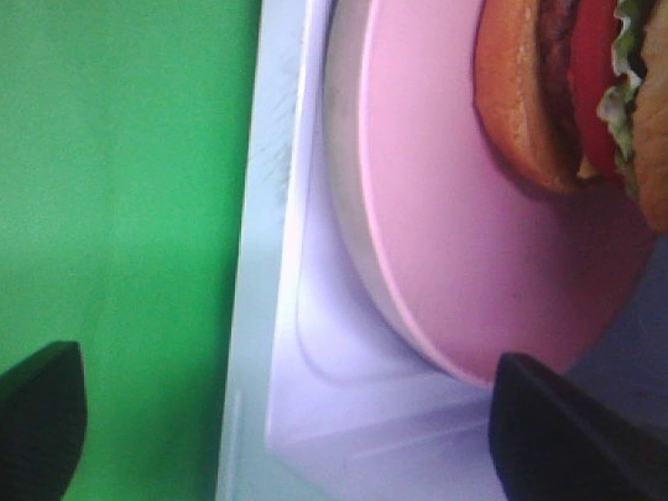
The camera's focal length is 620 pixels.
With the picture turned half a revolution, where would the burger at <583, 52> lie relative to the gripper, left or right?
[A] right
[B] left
B
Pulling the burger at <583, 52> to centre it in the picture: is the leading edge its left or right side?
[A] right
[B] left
B
